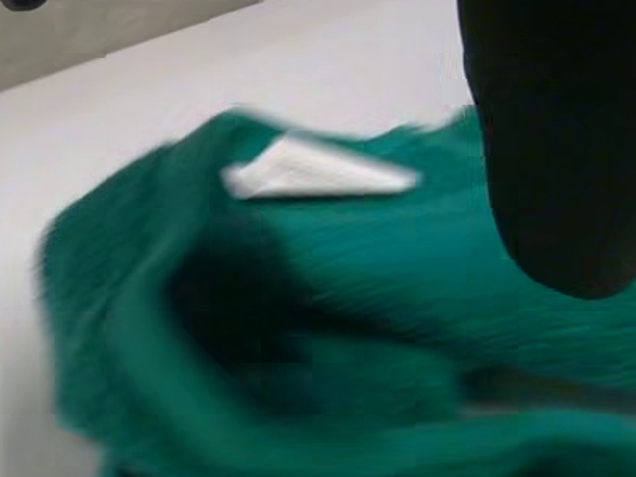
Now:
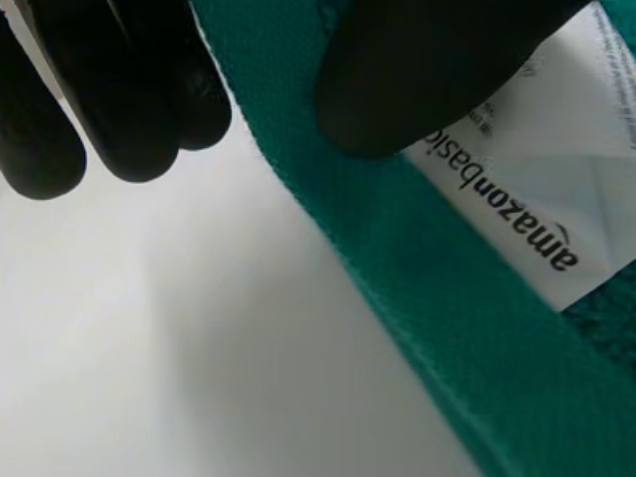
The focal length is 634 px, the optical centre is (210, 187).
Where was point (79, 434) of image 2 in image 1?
out of view
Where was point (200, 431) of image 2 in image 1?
out of view
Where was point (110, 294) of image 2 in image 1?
out of view
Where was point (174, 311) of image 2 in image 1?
out of view
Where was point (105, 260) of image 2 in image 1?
out of view
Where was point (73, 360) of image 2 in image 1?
out of view
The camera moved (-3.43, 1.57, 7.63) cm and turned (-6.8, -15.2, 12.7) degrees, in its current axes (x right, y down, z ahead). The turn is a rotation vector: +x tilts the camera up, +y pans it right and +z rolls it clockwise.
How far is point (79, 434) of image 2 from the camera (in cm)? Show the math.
In image 1: out of view, so can't triangulate
Depth by eye ≈ 23.0 cm
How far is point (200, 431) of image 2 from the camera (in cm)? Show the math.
In image 1: out of view, so can't triangulate
Depth by eye ≈ 19.7 cm
